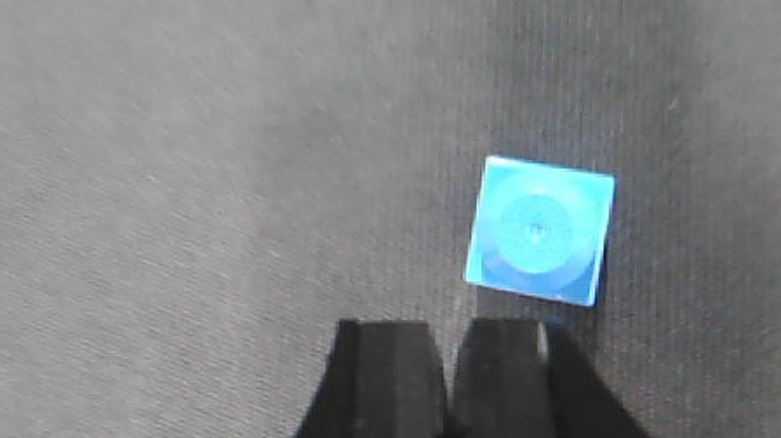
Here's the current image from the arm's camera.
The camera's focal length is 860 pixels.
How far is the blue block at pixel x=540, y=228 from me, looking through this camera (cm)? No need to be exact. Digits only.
21
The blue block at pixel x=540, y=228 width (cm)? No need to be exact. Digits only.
3
